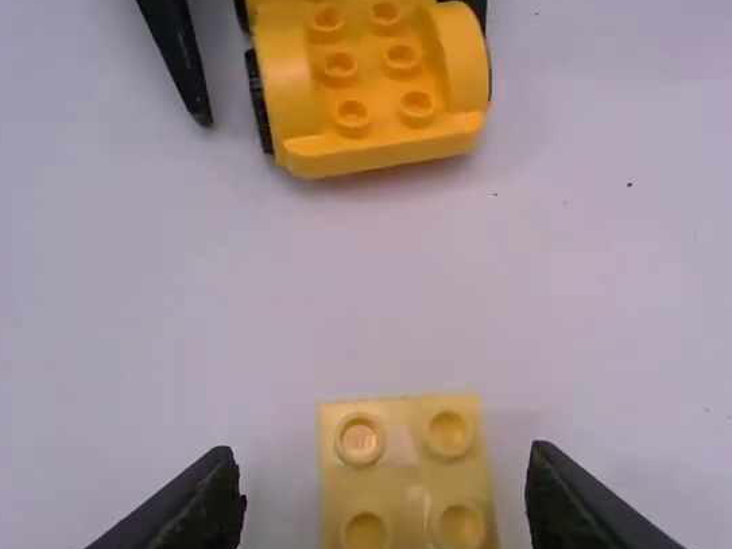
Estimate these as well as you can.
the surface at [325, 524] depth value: 9 cm
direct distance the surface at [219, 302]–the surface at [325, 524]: 6 cm
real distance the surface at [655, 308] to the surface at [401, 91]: 9 cm
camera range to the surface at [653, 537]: 6 cm
